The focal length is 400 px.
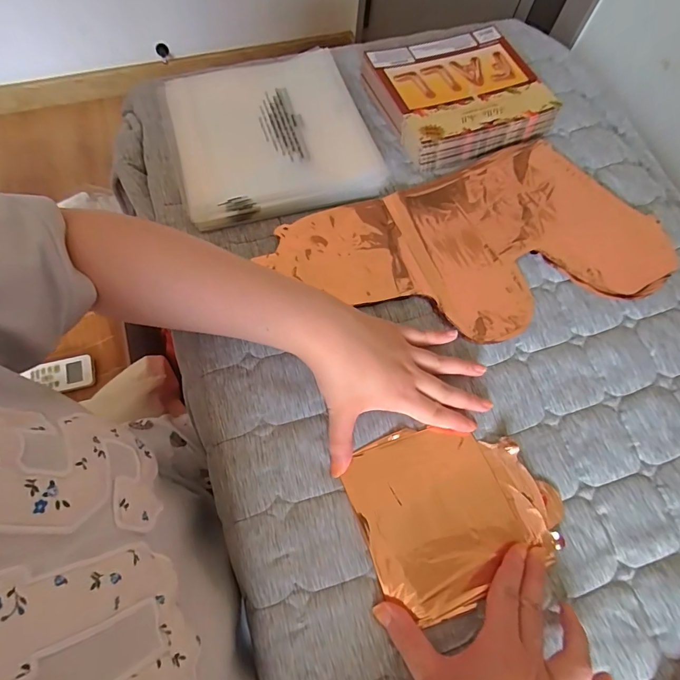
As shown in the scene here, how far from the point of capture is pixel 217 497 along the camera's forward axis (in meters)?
0.351

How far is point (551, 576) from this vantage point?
326 mm

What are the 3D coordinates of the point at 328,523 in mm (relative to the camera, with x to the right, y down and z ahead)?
(-10, 149, 328)

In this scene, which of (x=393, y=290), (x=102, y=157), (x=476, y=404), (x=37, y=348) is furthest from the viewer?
(x=102, y=157)

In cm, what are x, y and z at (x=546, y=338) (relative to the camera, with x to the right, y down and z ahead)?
(20.9, -0.1, 40.6)

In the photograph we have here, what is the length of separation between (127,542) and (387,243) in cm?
34.1

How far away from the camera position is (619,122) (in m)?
0.563

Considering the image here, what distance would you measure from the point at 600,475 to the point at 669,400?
0.111m

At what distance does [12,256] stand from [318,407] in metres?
0.249

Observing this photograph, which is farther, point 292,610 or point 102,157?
point 102,157

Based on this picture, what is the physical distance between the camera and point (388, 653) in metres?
0.298

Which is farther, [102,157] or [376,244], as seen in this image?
[102,157]

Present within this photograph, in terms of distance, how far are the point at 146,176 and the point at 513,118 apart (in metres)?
0.434

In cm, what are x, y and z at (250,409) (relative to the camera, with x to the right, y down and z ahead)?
(-8.0, 6.2, 35.8)

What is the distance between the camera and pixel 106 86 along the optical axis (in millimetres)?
1388

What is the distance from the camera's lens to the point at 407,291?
1.343ft

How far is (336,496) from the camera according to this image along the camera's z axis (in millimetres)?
336

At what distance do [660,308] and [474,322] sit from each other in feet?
0.670

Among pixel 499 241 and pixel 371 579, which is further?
pixel 499 241

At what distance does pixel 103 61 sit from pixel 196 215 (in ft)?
4.588

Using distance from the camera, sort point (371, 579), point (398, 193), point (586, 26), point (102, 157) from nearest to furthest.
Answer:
point (371, 579) < point (398, 193) < point (586, 26) < point (102, 157)

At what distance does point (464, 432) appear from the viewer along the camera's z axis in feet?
1.196

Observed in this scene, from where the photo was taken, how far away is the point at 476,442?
36.3cm
